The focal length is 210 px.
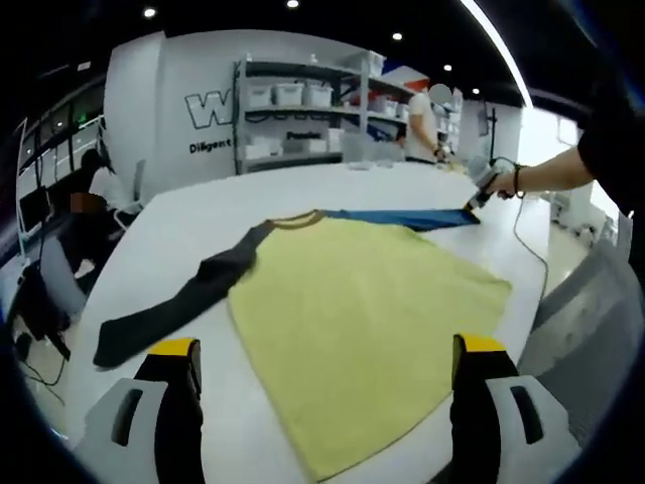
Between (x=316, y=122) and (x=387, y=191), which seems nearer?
(x=387, y=191)

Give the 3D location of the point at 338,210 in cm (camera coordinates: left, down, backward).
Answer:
(-2.8, -7.9, -53.6)

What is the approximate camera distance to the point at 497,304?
22.8 centimetres

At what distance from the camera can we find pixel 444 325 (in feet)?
0.69

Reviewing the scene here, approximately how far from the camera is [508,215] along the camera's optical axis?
57.5 centimetres

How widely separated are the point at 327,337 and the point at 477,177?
19.68 inches

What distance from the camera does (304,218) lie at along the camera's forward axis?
47.8 cm

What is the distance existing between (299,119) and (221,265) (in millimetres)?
2870

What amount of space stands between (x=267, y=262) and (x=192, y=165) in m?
2.50

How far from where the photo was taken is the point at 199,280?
0.865ft

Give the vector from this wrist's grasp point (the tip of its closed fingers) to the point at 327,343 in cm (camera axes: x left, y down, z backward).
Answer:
(-0.2, 5.2, -7.5)

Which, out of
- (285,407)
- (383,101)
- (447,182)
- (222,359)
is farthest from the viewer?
(383,101)

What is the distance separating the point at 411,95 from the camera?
271.2 centimetres

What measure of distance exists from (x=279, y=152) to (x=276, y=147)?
7.4 centimetres

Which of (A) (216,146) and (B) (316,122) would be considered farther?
(B) (316,122)

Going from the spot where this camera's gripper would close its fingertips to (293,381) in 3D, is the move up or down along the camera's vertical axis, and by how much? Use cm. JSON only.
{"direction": "down", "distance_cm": 7.5}

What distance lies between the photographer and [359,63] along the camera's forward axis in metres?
2.20

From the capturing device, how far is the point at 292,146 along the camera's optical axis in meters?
2.70

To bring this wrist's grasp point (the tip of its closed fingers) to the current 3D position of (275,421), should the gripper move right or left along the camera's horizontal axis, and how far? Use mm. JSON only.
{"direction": "left", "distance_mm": 39}

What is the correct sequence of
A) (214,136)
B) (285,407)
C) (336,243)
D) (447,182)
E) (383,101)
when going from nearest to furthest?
(285,407)
(336,243)
(447,182)
(214,136)
(383,101)

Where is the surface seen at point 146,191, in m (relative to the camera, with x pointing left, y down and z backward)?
(2.020, -0.564, -1.712)

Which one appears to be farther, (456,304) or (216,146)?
(216,146)

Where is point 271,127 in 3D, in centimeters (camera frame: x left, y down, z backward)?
(71.8, -147.2, -242.8)

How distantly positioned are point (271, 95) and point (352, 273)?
7.690ft

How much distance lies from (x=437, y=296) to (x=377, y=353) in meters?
0.13

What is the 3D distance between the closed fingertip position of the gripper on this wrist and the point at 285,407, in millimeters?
95

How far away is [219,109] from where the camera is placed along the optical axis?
196.1cm
